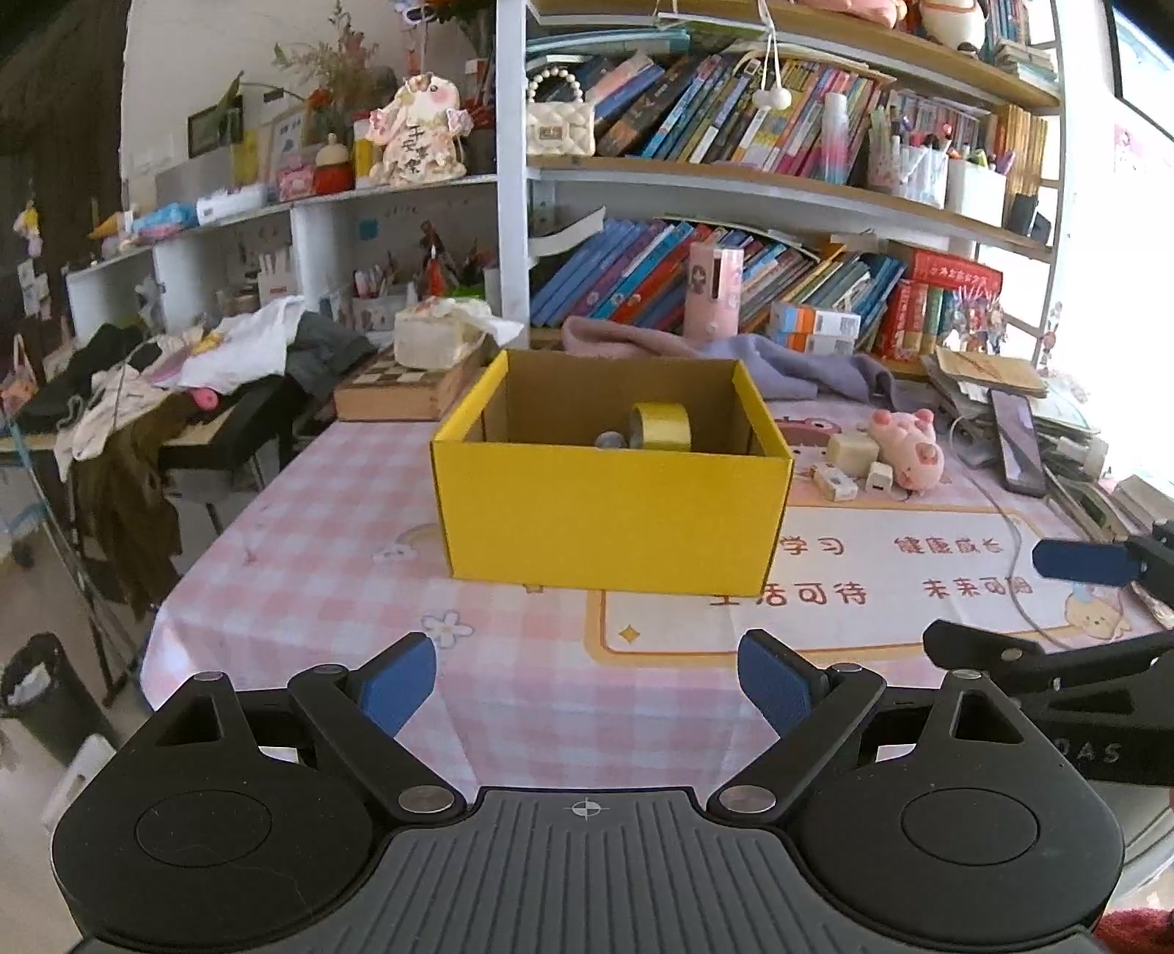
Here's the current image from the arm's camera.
Based on real dimensions, which is larger, the cardboard box seen at (540, 508) or the pink plush paw toy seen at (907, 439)? -> The cardboard box.
The cardboard box seen at (540, 508) is the target. Which way does the pink plush paw toy have to move in the image to reach it, right or left? -> Left.
